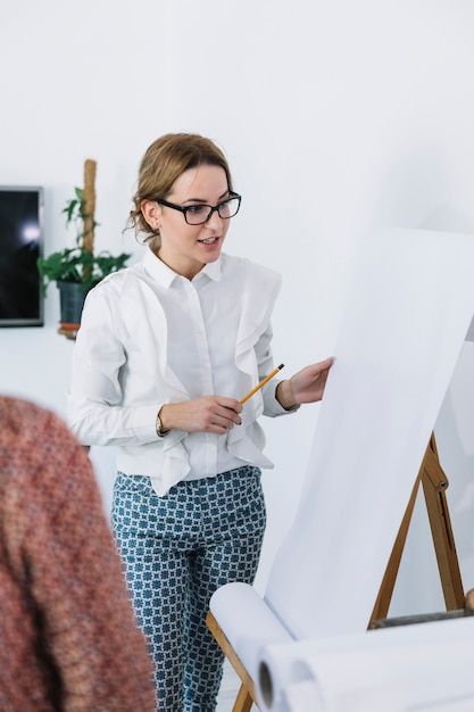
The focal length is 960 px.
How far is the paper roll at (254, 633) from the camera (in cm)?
143.1
